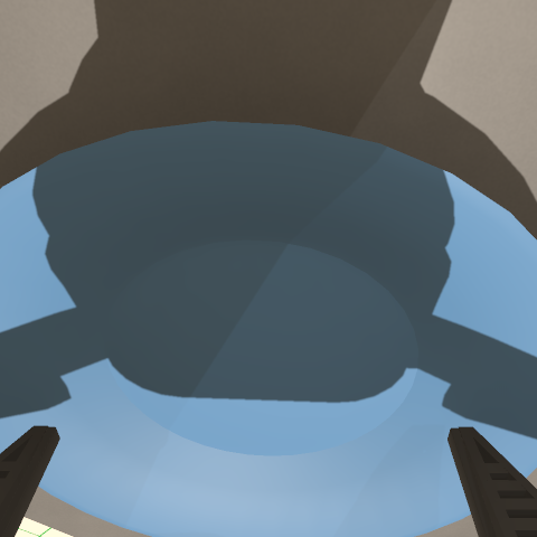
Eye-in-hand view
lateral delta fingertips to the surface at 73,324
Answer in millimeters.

46 left

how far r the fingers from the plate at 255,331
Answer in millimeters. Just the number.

28

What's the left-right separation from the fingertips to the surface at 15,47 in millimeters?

43 left

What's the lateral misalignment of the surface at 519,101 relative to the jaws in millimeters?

54 right

